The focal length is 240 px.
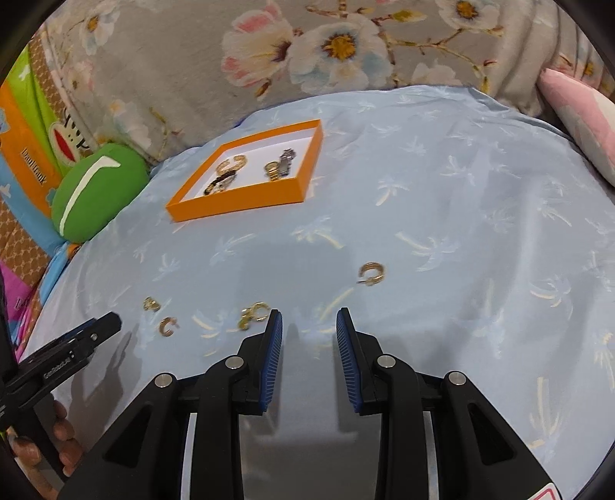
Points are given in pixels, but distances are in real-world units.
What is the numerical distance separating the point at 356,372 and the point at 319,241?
13.9 centimetres

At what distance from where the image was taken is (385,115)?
0.347 metres

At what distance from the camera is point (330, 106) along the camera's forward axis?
1.301 feet

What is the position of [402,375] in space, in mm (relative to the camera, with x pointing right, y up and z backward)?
(31, -39, -69)

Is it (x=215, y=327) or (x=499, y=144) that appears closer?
(x=215, y=327)

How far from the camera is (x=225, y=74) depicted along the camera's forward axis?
392mm

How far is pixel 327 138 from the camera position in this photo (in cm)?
35.9

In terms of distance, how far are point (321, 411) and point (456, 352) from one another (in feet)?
0.267

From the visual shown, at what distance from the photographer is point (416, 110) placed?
13.02 inches

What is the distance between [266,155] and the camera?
376 mm

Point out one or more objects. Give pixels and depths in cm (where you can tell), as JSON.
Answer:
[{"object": "charm", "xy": [253, 311], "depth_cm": 16.8}, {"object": "ribbed hoop", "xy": [168, 326]}, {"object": "wide hoop", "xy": [370, 273]}, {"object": "orange box", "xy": [238, 203], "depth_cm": 26.9}]

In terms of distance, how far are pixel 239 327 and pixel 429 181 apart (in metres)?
0.230

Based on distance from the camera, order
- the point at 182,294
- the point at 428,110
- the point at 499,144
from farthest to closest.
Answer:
the point at 428,110 > the point at 499,144 > the point at 182,294

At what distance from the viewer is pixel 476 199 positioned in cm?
18.8

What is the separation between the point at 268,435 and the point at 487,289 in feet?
0.532

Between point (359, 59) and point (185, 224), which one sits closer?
point (185, 224)

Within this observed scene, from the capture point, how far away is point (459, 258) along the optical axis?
152mm

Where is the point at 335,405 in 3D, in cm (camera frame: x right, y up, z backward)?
(1.4, -7.8, -11.0)
